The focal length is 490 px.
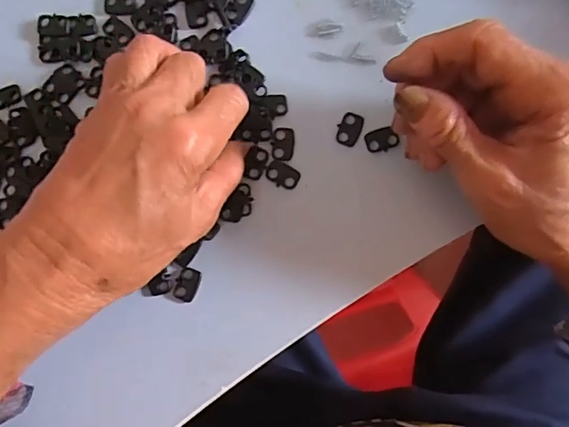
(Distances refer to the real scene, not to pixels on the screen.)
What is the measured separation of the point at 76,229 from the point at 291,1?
17.7 cm

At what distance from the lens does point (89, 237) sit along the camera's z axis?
191 millimetres

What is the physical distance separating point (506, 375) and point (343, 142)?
0.870ft

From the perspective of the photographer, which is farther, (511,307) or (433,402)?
(511,307)

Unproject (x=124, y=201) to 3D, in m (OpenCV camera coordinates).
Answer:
(-0.063, -0.005, 0.193)

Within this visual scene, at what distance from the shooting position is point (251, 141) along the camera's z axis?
274 mm

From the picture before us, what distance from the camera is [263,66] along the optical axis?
10.88 inches

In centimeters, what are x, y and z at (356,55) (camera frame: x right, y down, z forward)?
(4.0, -8.8, 27.4)

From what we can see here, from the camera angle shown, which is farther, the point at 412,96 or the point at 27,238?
the point at 412,96

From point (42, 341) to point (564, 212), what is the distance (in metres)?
0.220

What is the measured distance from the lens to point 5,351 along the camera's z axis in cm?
18.8

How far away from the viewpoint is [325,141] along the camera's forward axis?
10.73 inches

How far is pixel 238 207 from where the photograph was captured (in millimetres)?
270

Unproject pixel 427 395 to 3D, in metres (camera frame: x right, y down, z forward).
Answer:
(0.114, 0.145, 0.392)

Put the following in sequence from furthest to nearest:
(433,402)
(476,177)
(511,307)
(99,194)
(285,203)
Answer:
(511,307) > (433,402) > (285,203) > (476,177) > (99,194)

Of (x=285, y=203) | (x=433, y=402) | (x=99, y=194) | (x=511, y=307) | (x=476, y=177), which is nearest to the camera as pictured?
(x=99, y=194)

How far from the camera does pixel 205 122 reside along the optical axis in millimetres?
209

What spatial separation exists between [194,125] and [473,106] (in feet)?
0.447

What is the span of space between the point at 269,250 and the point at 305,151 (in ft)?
0.194

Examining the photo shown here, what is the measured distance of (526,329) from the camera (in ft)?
1.395

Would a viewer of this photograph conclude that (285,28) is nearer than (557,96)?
No

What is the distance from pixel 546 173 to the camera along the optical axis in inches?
8.05

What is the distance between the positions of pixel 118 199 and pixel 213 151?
0.143ft
